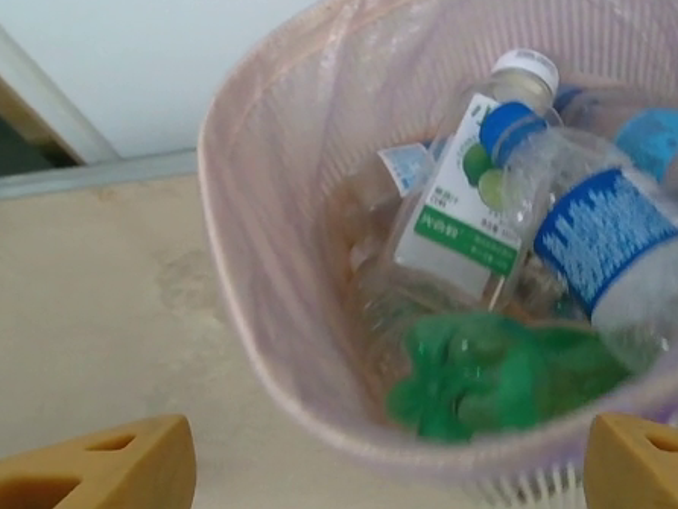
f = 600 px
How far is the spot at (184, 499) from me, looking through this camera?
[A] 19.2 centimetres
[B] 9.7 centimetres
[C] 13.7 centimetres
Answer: B
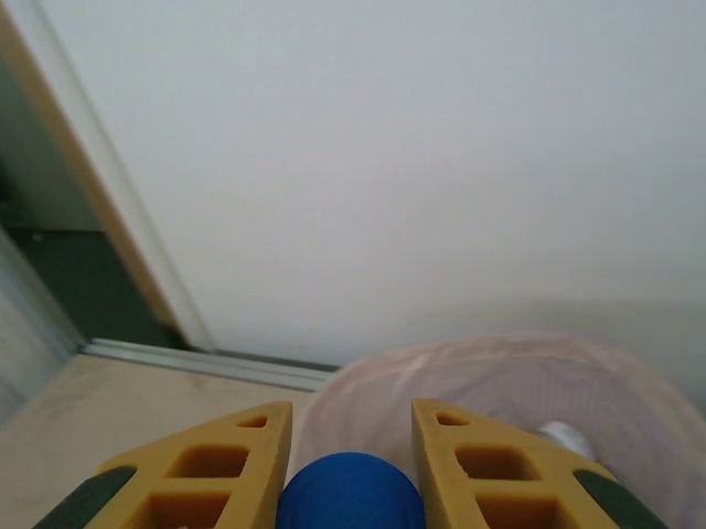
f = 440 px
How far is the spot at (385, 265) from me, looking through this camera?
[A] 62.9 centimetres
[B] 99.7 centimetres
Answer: A
